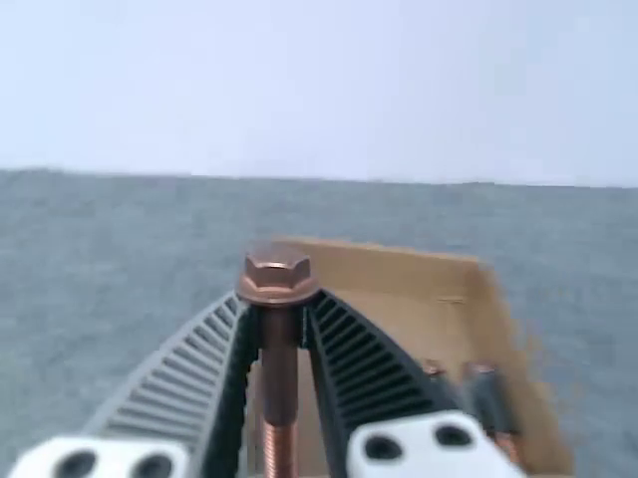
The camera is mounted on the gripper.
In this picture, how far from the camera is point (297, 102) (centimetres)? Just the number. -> 37.6
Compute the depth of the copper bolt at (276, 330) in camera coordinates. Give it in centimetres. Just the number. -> 11.6
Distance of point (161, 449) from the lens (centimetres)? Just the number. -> 7.2
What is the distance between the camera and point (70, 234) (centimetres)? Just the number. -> 30.5
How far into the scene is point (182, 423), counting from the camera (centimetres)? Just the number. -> 8.0
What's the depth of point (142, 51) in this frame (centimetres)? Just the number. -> 33.0
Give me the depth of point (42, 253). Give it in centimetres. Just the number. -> 29.1
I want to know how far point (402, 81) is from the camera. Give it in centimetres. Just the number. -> 37.6
